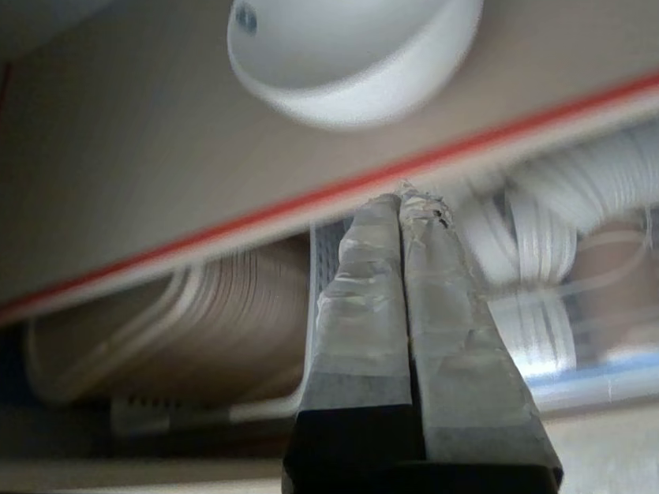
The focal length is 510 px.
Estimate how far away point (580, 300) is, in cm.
40.1
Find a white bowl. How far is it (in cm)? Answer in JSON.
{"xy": [352, 22], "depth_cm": 25.9}
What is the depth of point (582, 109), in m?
0.214
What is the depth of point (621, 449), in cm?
56.8
